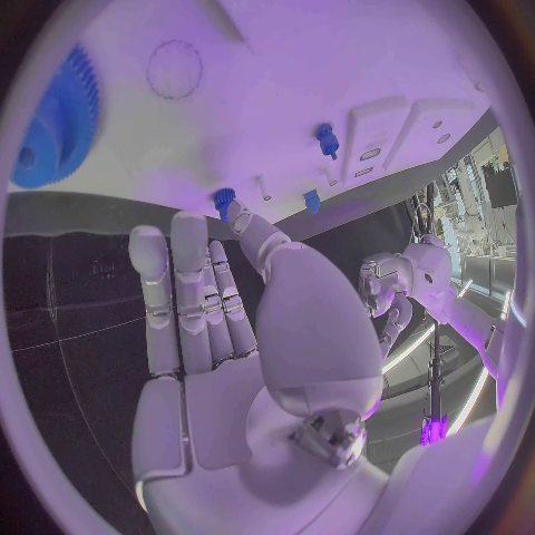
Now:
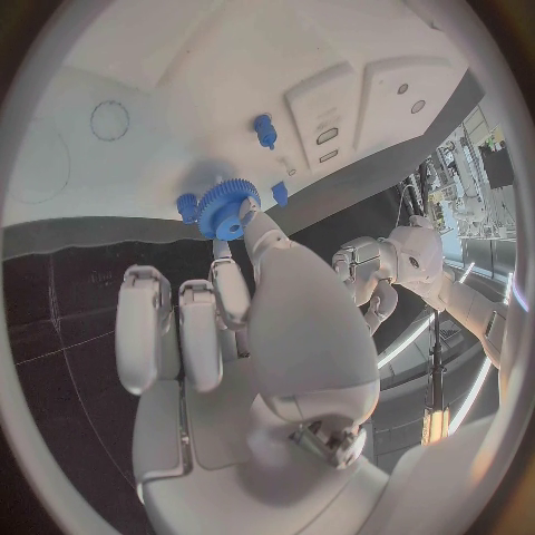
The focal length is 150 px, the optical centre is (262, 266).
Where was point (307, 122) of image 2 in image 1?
[360, 139]
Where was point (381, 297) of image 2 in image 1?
[400, 309]
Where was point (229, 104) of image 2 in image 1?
[306, 103]
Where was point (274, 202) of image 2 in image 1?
[303, 208]
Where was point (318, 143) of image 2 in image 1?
[360, 159]
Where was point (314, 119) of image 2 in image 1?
[367, 139]
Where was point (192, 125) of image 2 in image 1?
[264, 112]
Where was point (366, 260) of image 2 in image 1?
[386, 274]
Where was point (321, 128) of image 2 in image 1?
[368, 147]
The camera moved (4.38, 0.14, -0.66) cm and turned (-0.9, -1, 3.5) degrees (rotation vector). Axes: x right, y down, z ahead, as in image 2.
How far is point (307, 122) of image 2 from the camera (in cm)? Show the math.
Match in image 1: (360, 139)
Lens distortion: too large to triangulate
Depth ≈ 9.9 cm
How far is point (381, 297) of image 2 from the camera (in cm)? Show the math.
Match in image 1: (400, 309)
Lens distortion: too large to triangulate
Depth ≈ 17.0 cm
